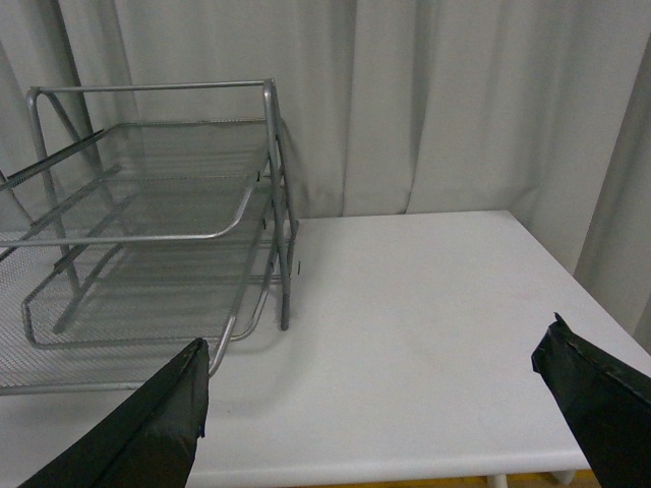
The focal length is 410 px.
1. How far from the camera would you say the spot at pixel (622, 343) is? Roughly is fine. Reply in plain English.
The distance from the camera to the spot at pixel (622, 343) is 46 centimeters.
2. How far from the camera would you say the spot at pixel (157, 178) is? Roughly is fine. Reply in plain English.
The distance from the camera to the spot at pixel (157, 178) is 62 centimeters.
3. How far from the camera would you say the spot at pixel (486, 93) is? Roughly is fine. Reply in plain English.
The distance from the camera to the spot at pixel (486, 93) is 63 centimeters.
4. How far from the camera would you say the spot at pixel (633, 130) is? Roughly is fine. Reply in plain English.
The distance from the camera to the spot at pixel (633, 130) is 63 centimeters.
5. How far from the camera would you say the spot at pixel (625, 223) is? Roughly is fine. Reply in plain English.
The distance from the camera to the spot at pixel (625, 223) is 67 centimeters.
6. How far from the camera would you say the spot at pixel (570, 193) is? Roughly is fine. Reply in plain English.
The distance from the camera to the spot at pixel (570, 193) is 66 centimeters.
